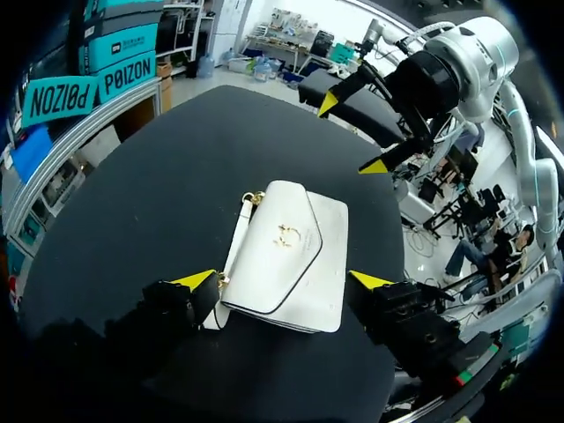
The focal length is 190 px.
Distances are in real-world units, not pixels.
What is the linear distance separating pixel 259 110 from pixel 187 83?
9.929 ft

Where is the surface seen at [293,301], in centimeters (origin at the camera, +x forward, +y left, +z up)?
(19.0, -1.3, -10.2)

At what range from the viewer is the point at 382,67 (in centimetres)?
258.0

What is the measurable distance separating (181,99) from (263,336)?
2.806m

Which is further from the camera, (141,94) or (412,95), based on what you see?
(141,94)

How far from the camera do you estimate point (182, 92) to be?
2.120 m

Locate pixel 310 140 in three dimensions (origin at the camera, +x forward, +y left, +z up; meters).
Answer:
(0.499, -0.082, 0.197)

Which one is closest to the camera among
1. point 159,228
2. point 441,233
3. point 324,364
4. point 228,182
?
point 324,364

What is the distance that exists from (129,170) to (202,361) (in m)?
0.360

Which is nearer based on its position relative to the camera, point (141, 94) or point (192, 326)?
point (192, 326)

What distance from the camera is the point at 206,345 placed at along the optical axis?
173 mm

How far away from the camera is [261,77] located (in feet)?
9.628

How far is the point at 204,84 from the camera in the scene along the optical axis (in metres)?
2.418

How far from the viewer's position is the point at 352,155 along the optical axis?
52.4 cm

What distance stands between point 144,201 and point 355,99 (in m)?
1.290

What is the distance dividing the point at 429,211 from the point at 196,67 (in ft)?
13.579

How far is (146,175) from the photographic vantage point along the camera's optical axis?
28.5 centimetres

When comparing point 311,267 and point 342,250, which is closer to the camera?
point 311,267

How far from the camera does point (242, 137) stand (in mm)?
424

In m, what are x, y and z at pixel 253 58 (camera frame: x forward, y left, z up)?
(2.934, 0.591, 3.181)

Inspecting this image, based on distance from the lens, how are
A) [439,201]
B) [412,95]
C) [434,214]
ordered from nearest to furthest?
[412,95] → [434,214] → [439,201]

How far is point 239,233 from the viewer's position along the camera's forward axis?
27.7cm

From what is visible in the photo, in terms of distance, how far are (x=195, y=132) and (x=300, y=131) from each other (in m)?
0.295
